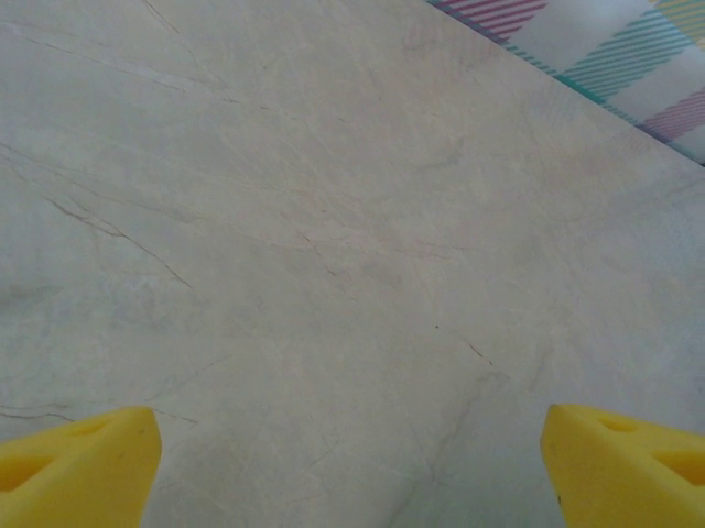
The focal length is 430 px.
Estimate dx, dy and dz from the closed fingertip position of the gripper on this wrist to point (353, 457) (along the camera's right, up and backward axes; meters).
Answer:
(0.002, -0.040, -0.075)

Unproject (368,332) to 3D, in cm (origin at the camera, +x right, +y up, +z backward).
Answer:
(1.0, -3.0, -19.1)

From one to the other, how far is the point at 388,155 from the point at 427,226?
0.145 feet

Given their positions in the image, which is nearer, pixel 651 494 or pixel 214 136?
pixel 651 494

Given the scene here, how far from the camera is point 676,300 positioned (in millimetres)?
393

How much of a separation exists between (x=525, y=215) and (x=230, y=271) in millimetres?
215

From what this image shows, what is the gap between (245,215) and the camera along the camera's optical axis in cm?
17.6

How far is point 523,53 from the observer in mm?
407

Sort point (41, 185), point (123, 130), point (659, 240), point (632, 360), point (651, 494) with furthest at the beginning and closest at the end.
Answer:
point (659, 240), point (632, 360), point (123, 130), point (41, 185), point (651, 494)

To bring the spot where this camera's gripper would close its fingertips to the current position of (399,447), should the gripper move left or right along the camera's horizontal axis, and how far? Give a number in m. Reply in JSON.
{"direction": "right", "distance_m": 0.021}

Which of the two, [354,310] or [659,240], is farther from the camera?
[659,240]

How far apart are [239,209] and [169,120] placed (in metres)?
0.045

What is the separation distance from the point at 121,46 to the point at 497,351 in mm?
227

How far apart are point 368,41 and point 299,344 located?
0.193 m

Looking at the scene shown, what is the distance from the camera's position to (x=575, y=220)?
0.333 meters

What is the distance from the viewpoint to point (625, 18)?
381 millimetres

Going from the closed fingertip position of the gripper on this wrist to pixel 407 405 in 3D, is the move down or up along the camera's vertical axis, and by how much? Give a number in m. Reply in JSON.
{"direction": "down", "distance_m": 0.026}

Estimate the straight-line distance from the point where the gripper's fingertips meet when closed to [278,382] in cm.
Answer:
7.4

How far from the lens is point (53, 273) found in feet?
0.435

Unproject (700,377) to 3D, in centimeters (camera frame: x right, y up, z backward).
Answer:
(30.3, -9.6, -36.6)

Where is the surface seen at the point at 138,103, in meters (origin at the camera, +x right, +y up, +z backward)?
(-0.080, 0.063, -0.166)

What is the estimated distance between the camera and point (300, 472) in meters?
0.154

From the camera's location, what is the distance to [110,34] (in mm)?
169

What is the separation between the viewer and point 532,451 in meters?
0.224

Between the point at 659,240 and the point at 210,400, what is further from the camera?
the point at 659,240

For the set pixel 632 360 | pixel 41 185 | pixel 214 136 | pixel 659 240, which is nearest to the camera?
pixel 41 185

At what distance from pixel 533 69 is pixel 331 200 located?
28.8 centimetres
